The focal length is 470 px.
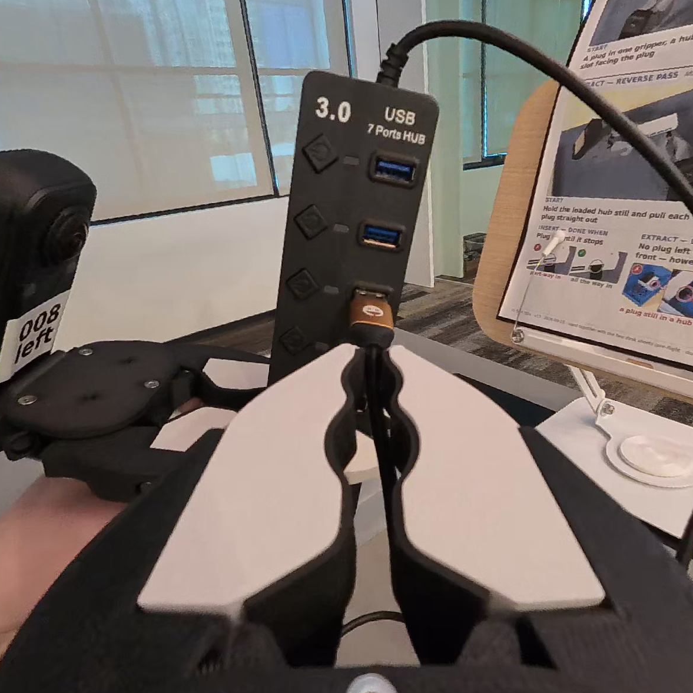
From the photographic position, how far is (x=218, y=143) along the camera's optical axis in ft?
9.60

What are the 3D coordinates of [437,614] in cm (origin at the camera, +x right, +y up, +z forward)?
(1.4, -4.1, 6.8)

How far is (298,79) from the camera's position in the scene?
3.13 meters

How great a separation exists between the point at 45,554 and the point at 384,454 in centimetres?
14.6

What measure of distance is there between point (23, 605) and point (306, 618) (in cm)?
18.1

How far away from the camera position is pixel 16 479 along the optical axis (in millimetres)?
540

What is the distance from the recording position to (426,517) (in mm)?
74

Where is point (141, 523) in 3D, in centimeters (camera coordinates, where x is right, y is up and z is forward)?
(-3.2, -2.9, 7.6)

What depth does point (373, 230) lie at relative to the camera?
0.17 meters

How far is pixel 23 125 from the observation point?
239.9cm

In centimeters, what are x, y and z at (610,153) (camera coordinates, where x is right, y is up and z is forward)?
(20.8, 14.8, 36.7)

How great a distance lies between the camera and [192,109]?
280.6 centimetres

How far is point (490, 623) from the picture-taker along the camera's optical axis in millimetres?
58

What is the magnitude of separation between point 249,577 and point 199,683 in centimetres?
1.6

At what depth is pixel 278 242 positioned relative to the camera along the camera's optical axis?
3.22 meters
